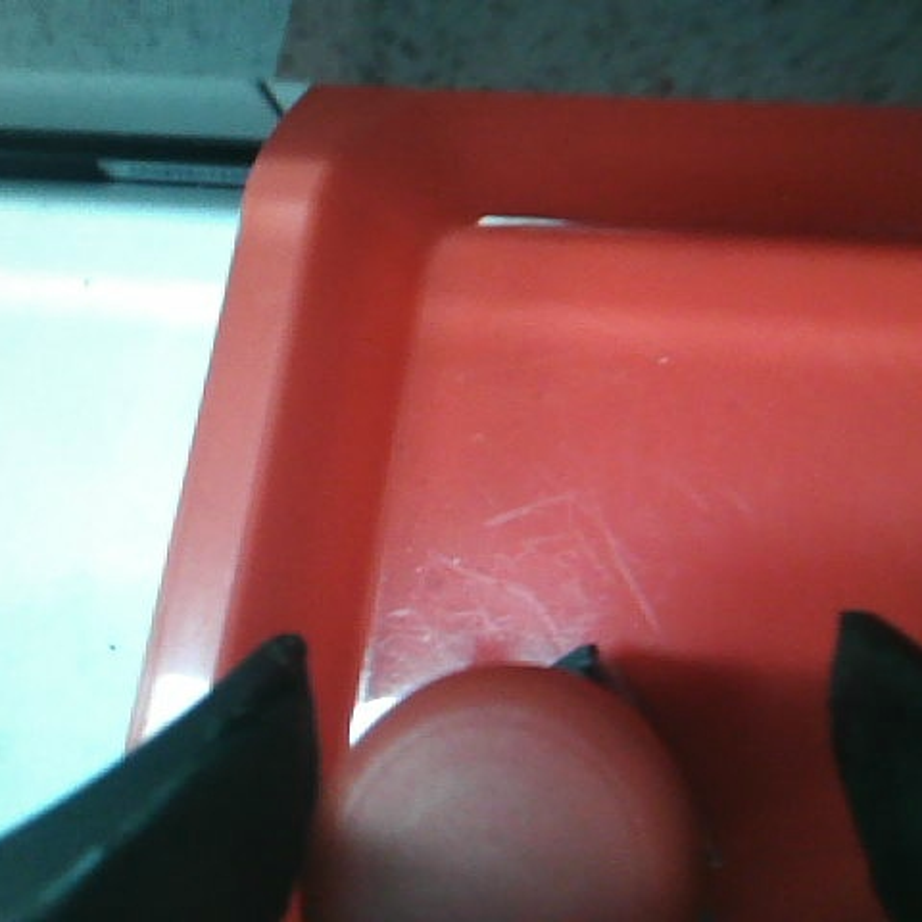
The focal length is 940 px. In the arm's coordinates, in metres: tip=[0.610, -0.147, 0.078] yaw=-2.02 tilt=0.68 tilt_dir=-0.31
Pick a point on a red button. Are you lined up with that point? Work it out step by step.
Red button: pixel (521, 796)
Spot straight below the gripper: (586, 698)
Offset right in the image ≈ -0.004 m
Offset up in the image ≈ -0.011 m
Image right, in the arm's axes = (cos(yaw), sin(yaw)) = (cos(-2.02), sin(-2.02)) = (-0.434, -0.901)
Image up, in the arm's axes = (-sin(yaw), cos(yaw)) = (0.901, -0.434)
Move = offset right × image right + offset up × image up = -0.004 × (-0.434, -0.901) + (-0.011) × (0.901, -0.434) = (-0.008, 0.008) m
Target = tip + move = (0.610, -0.147) + (-0.008, 0.008) = (0.602, -0.139) m
Length of the move = √((-0.008)² + 0.008²) = 0.011 m
Lined up (within 0.02 m)? 0.011 < 0.02, so yes
